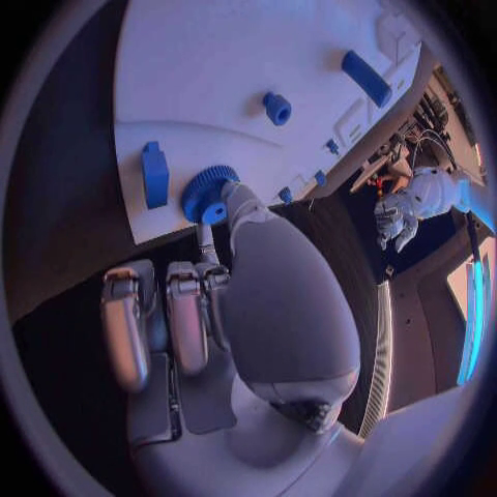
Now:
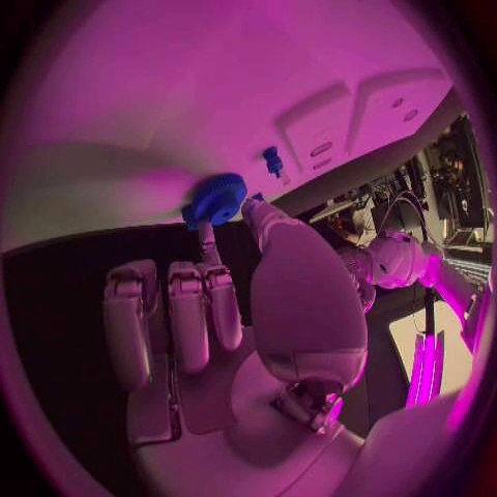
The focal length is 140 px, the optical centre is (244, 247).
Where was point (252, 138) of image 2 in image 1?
[323, 138]
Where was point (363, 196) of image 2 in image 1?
[395, 147]
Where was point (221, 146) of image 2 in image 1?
[311, 146]
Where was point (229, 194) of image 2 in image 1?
moved
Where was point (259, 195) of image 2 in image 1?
[320, 171]
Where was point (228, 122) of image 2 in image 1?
[317, 134]
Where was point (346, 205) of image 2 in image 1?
[381, 162]
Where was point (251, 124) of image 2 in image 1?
[324, 132]
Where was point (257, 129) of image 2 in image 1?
[326, 133]
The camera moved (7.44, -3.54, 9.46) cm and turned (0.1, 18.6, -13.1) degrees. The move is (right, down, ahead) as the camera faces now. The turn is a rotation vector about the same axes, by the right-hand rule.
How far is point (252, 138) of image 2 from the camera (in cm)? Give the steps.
Match in image 1: (323, 138)
Lens distortion: too large to triangulate
Depth by eye: about 9.0 cm
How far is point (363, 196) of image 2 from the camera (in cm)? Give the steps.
Match in image 1: (395, 147)
Lens distortion: too large to triangulate
Depth by eye: about 102.5 cm
